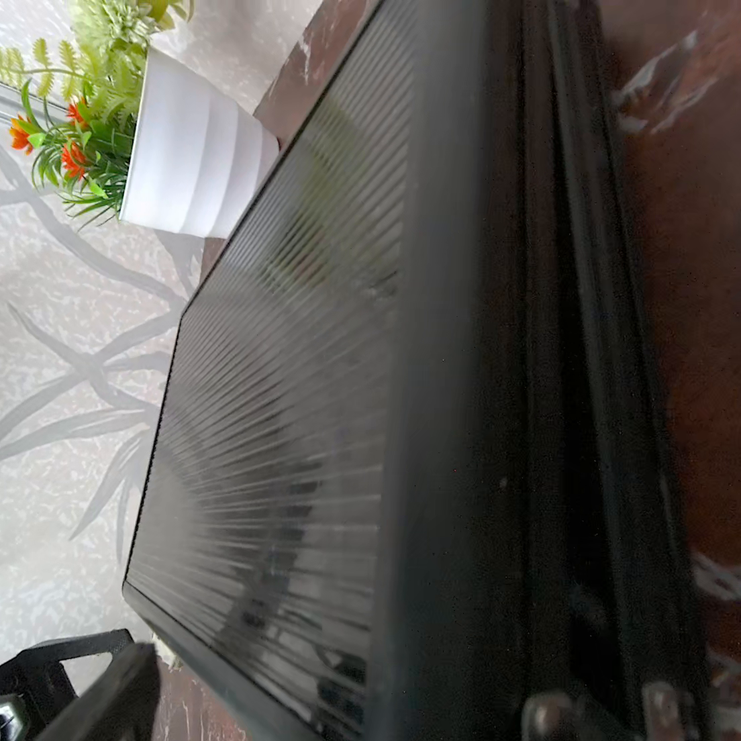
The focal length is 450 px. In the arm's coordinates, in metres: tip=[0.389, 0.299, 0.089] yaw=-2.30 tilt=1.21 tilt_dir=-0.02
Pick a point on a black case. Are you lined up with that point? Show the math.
Black case: at (291, 417)
Going straight down, the gripper lands at: (331, 663)
Offset right in the picture ≈ -0.035 m
Offset up in the picture ≈ 0.060 m
Picture right, in the arm's axes = (cos(yaw), sin(yaw)) = (cos(-2.30), sin(-2.30)) = (-0.666, -0.746)
Picture up, in the arm's axes = (-sin(yaw), cos(yaw)) = (0.746, -0.666)
Move = offset right × picture right + offset up × picture up = -0.035 × (-0.666, -0.746) + 0.060 × (0.746, -0.666) = (0.068, -0.014) m
Target = tip + move = (0.389, 0.299) + (0.068, -0.014) = (0.457, 0.285) m
Distance to move = √(0.068² + (-0.014)²) = 0.069 m
Lined up (within 0.02 m)? 0.069 ≥ 0.02, so no
